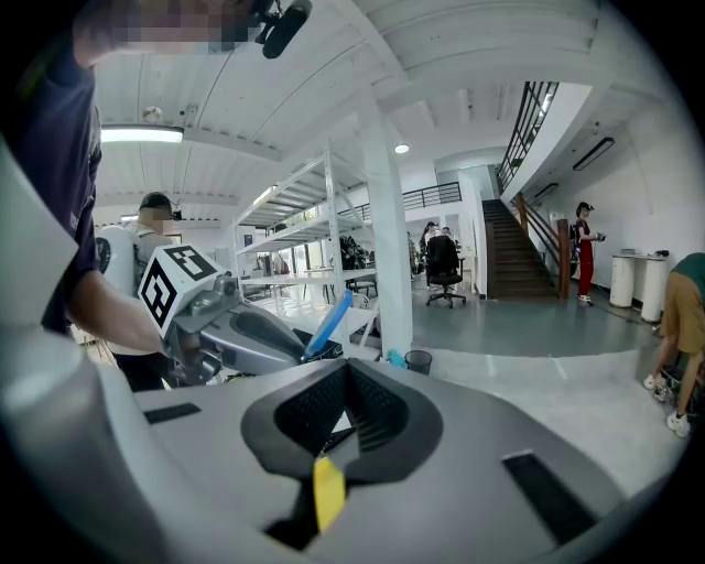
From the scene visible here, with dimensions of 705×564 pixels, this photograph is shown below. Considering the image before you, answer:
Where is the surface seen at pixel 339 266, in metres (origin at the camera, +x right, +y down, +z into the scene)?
(-0.074, -0.081, 1.063)

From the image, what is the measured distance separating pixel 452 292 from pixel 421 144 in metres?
5.156

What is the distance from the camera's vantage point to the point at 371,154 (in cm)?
125.8

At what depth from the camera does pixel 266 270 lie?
17.619 feet

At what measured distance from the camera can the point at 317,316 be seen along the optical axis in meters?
1.584

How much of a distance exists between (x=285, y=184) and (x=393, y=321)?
58.90 inches

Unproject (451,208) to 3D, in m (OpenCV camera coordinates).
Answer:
(3.770, -2.648, 5.493)

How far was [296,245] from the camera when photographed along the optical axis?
7.237 ft

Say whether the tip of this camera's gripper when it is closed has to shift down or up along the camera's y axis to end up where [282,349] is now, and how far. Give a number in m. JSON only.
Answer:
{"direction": "down", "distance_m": 0.021}

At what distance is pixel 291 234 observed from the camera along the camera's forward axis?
1.356 meters

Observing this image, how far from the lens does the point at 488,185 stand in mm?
5318

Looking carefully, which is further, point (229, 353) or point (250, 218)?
point (250, 218)

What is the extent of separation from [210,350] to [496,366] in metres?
1.706

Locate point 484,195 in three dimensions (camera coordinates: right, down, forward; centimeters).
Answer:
(550.7, -345.4, 541.4)

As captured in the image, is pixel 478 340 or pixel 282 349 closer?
pixel 282 349

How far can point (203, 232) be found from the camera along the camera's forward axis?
3.979 metres

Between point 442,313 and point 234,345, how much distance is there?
96.86 inches

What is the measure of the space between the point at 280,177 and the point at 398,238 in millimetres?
2344

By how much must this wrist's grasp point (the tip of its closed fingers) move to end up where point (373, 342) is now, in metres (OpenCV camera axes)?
(0.245, 0.615, 1.578)

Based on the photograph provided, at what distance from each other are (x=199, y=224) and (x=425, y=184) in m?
8.199

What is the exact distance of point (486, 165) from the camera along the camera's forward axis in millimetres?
5208

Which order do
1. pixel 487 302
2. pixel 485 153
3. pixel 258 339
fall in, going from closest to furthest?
pixel 258 339 → pixel 487 302 → pixel 485 153

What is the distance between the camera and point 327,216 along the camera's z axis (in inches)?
40.78

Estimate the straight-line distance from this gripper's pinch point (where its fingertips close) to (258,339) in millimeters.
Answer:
101

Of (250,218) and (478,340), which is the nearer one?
(478,340)

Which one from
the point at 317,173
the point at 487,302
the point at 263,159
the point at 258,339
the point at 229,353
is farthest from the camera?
the point at 487,302

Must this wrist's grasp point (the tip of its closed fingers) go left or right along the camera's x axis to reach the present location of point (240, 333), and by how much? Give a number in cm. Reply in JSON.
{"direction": "left", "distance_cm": 10.7}
